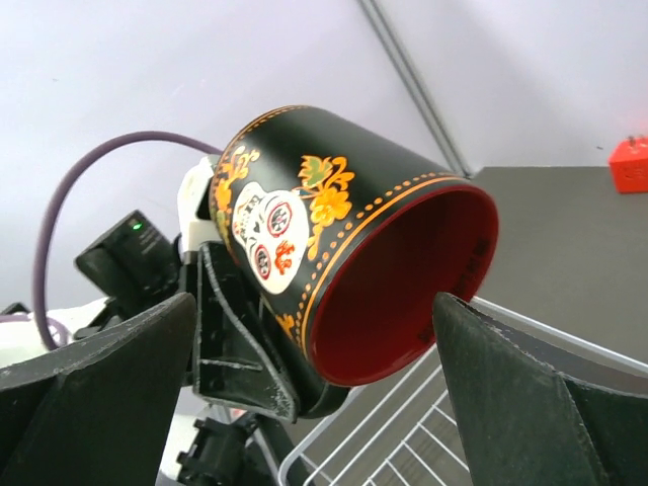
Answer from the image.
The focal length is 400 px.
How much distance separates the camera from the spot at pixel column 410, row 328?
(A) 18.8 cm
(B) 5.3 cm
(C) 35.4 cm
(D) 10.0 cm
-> (A) 18.8 cm
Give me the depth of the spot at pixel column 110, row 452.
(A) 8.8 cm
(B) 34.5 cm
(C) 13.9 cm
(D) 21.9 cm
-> (A) 8.8 cm
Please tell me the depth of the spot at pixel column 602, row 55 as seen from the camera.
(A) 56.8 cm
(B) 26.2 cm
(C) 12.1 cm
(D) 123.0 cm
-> (A) 56.8 cm
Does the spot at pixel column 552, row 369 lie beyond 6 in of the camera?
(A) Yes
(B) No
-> (B) No
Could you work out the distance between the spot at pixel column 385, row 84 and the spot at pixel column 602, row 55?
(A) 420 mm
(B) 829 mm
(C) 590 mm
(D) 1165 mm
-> (A) 420 mm
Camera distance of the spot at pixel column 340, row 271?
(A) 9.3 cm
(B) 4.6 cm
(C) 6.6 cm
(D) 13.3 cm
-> (D) 13.3 cm
